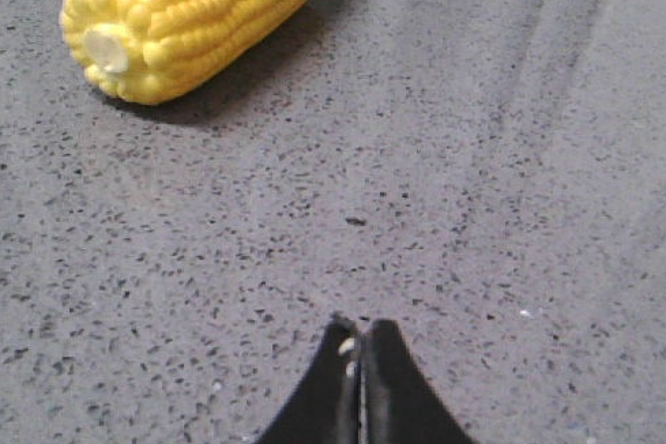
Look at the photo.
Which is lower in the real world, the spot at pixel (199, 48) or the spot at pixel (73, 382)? The spot at pixel (73, 382).
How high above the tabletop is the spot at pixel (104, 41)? About 0.028 m.
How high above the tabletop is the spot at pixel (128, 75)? About 0.018 m.
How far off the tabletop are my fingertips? About 0.038 m.
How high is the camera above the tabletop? About 0.134 m.
